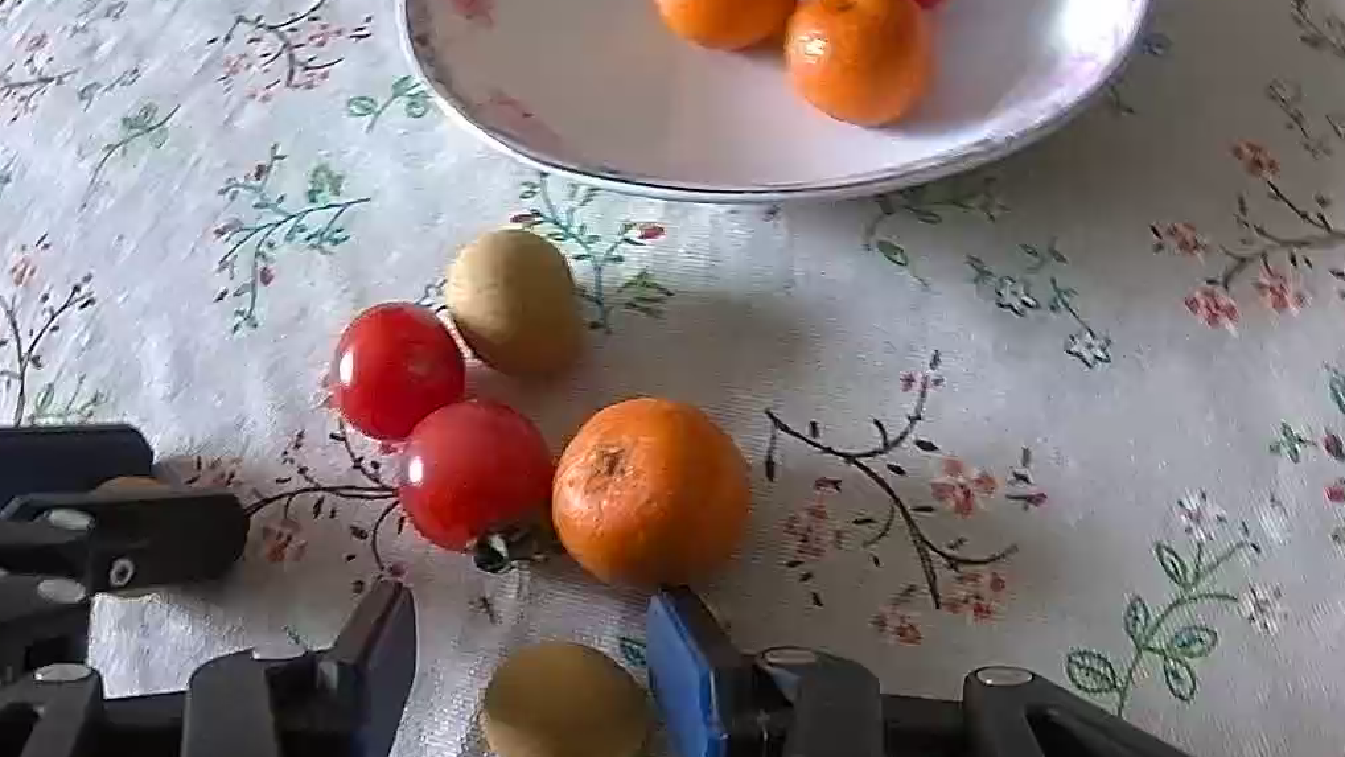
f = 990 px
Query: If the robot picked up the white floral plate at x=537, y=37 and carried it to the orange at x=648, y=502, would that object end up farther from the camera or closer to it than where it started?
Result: closer
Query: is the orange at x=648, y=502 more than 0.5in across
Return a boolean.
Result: true
